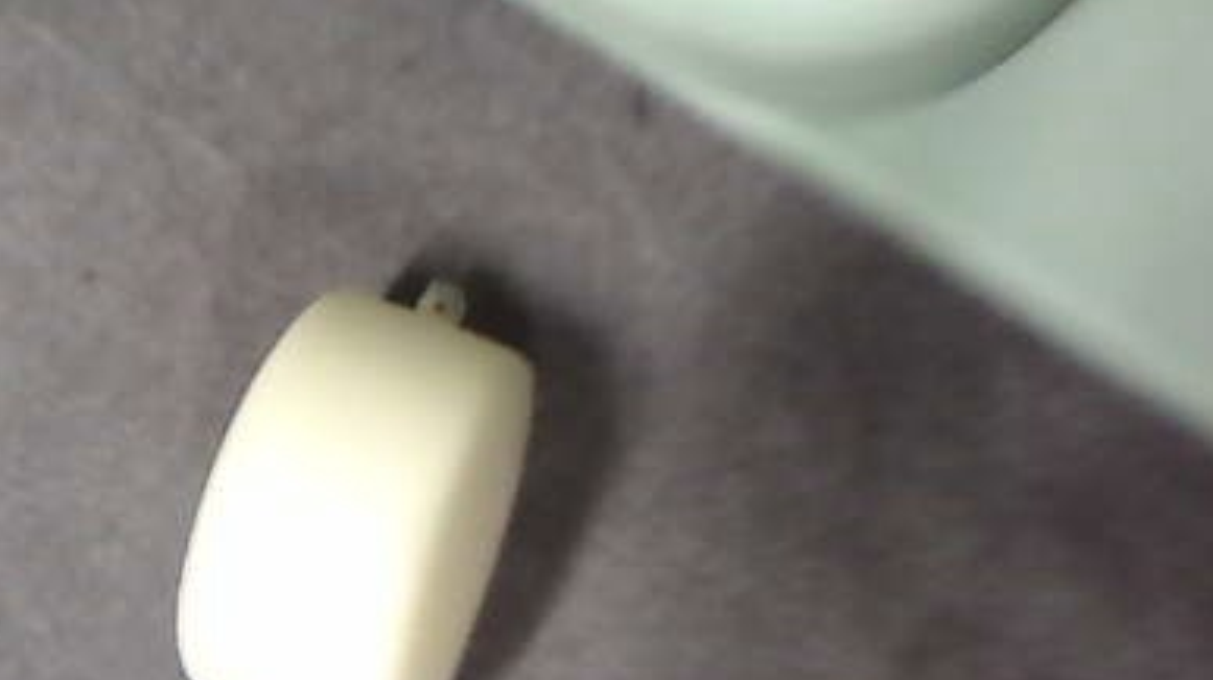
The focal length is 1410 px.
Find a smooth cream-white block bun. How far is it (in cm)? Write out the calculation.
Location: (352, 521)
Endpoints: (214, 455), (497, 556)
Size in pixels = sqrt((497 - 214)^2 + (556 - 455)^2) = 300 px
Physical size: about 4.2 cm
Distance = focal length * physical size / size in pixels = 1410 * 4.2 / 300 = 19.7 cm
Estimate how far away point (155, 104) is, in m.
0.230
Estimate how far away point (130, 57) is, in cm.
23.1
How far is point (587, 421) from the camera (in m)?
0.211
